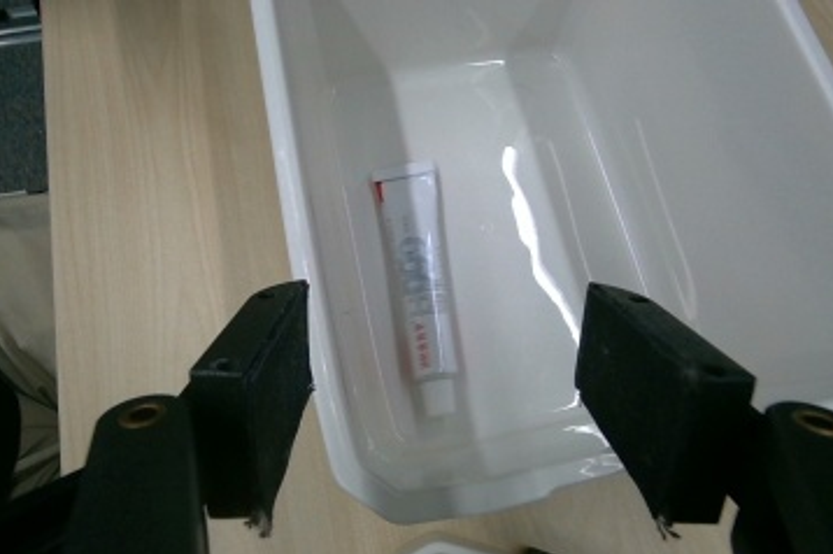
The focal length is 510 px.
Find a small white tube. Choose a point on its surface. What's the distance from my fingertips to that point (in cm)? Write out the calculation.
Where the fingertips would meet: at (435, 308), depth ≈ 11.2 cm
Small white tube: at (408, 194), depth ≈ 28.8 cm
Forward = object depth - fingertip depth = 28.8 - 11.2 = 17.6 cm
Right of the fingertips ≈ -0.1 cm
Down from the fingertips ≈ -5.5 cm
Straight-line distance = √(forward² + right² + down²) = √(17.6² + (-0.1)² + (-5.5)²) = 18.4 cm
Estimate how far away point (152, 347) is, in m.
0.266
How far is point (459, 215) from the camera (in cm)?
28.7
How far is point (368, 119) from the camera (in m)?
0.306
